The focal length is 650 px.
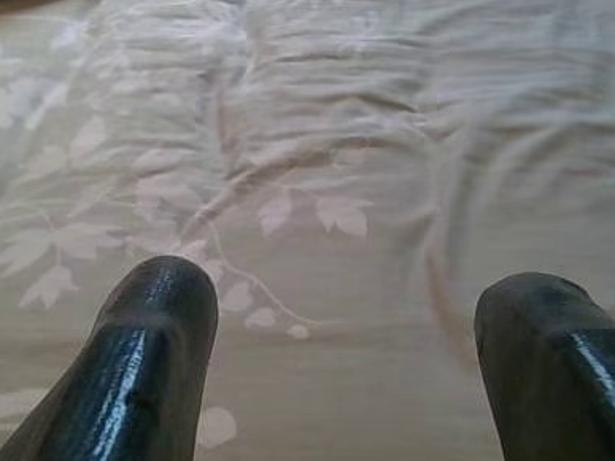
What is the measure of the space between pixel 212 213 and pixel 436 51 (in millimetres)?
233

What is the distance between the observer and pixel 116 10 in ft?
1.921

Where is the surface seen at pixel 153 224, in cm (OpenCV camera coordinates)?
(-9.6, -0.3, 39.4)

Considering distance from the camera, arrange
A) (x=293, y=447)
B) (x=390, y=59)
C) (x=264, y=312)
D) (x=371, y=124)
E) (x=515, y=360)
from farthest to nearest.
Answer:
(x=390, y=59) → (x=371, y=124) → (x=264, y=312) → (x=293, y=447) → (x=515, y=360)

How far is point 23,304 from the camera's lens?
0.356 metres

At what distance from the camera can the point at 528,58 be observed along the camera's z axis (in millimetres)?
493

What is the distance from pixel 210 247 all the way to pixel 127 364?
313 mm

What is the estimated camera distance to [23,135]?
46.4 centimetres

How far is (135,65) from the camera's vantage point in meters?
0.520

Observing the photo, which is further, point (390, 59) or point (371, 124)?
point (390, 59)

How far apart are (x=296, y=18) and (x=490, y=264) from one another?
30.6 cm

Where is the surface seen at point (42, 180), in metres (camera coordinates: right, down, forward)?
(-0.180, -0.034, 0.429)

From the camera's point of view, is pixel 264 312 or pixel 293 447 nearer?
pixel 293 447

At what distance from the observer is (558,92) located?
457 millimetres

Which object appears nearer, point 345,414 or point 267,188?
point 345,414

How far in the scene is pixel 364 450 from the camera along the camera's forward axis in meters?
0.288

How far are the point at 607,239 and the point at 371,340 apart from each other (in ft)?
0.496

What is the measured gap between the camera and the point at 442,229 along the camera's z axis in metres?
0.375

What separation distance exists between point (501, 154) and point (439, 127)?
0.047 metres

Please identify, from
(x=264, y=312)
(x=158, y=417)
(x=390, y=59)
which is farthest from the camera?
(x=390, y=59)

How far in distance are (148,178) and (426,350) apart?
217 mm

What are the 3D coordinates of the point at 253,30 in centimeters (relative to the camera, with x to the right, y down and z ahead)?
(-4.7, -16.8, 54.7)

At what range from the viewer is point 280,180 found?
1.357 ft
